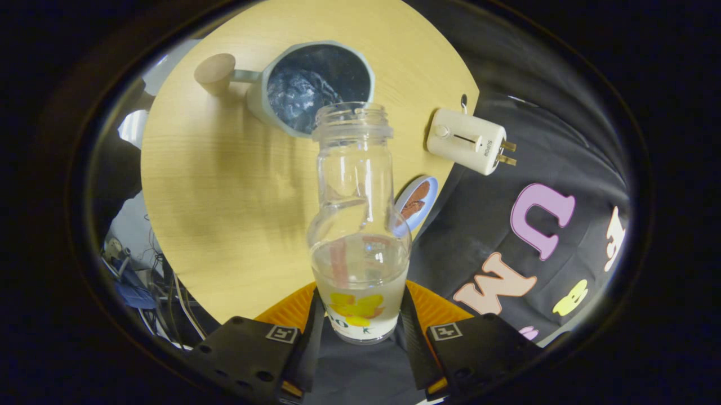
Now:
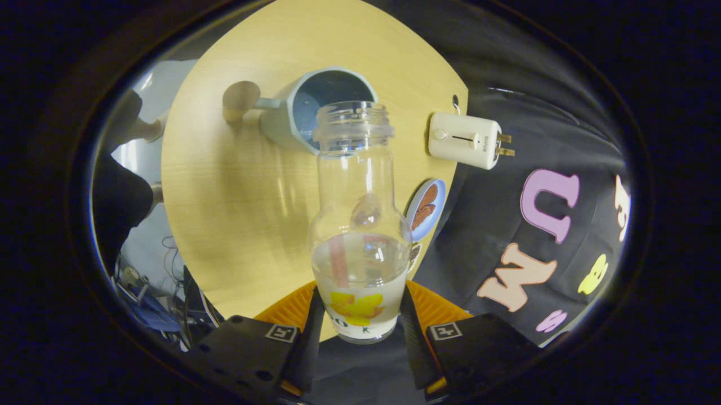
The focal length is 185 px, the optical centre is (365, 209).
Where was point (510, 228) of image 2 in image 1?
[496, 236]
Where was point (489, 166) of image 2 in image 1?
[487, 172]
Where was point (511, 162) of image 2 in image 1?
[510, 172]
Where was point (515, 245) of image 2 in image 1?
[498, 255]
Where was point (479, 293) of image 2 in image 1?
[455, 297]
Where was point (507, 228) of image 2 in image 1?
[493, 236]
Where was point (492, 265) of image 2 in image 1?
[472, 270]
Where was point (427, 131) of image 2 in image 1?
[428, 127]
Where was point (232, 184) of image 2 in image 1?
[212, 159]
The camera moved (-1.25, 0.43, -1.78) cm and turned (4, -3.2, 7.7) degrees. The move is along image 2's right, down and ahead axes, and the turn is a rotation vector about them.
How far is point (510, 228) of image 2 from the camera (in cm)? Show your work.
Match in image 1: (496, 236)
Lens distortion: too large to triangulate
Estimated depth ≈ 64.2 cm
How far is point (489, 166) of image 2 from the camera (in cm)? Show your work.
Match in image 1: (487, 172)
Lens distortion: too large to triangulate
Estimated depth ≈ 34.6 cm
